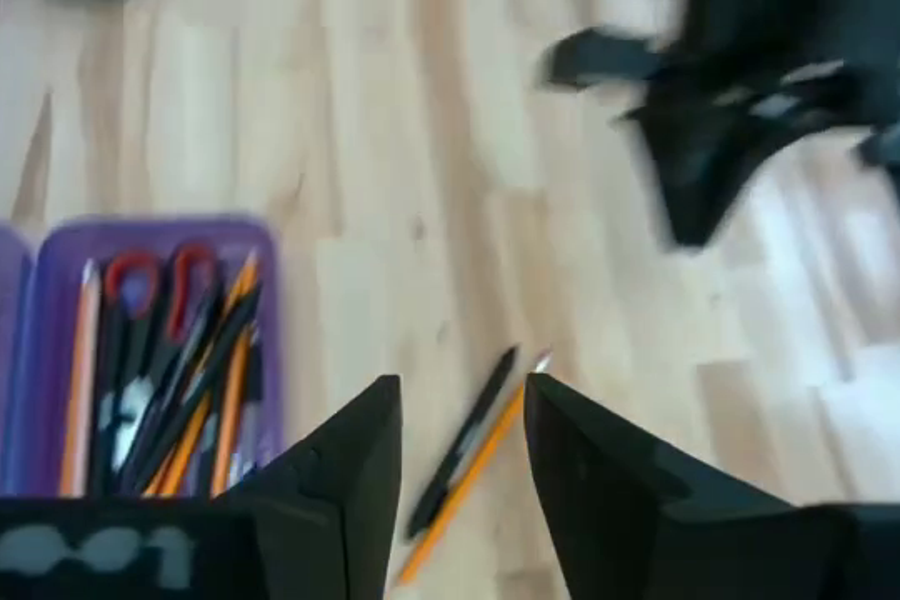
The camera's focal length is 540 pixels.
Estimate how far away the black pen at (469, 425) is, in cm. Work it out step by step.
Physical size ≈ 13.8 cm
Endpoints: (411, 537), (510, 348)
Size in the image = √((510 - 411)² + (537 - 348)²) = 213 px
Distance from the camera = focal length × physical size / size in the image = 540 × 13.8 / 213 = 35.0 cm
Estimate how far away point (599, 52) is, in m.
0.24
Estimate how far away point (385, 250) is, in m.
0.39
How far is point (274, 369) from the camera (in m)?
0.35
